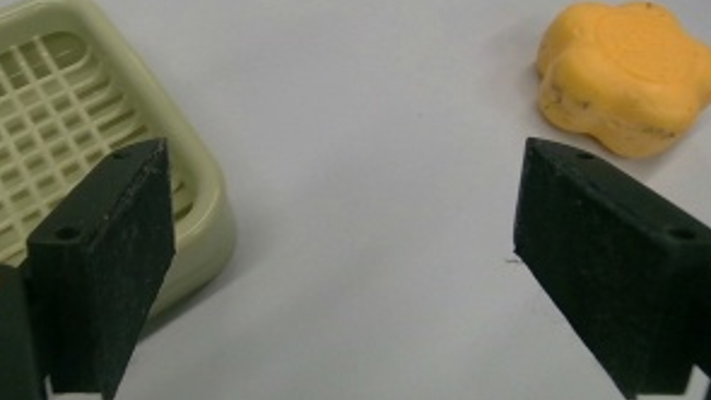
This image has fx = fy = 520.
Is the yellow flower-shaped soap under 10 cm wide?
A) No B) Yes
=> B
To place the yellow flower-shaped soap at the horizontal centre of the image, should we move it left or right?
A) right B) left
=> B
